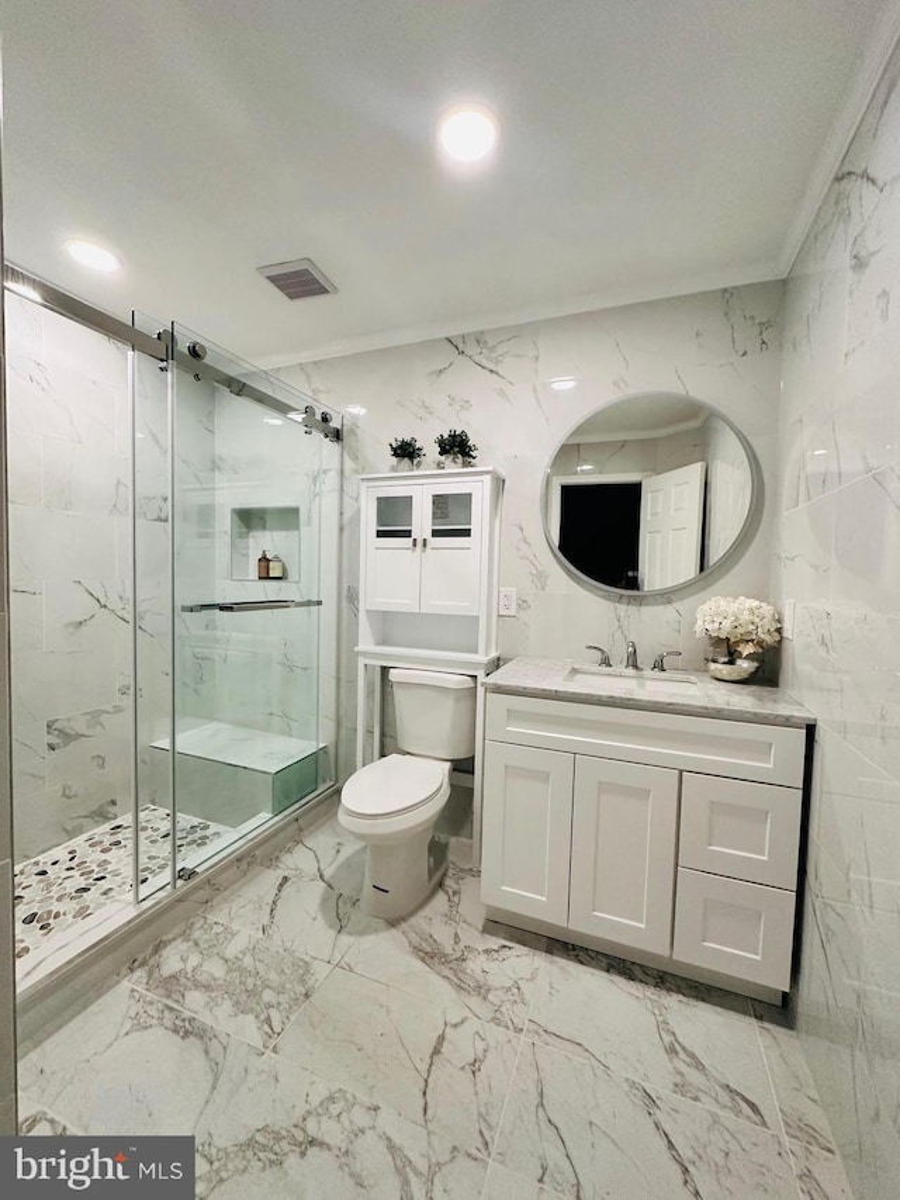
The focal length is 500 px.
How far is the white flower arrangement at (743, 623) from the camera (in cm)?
174.0
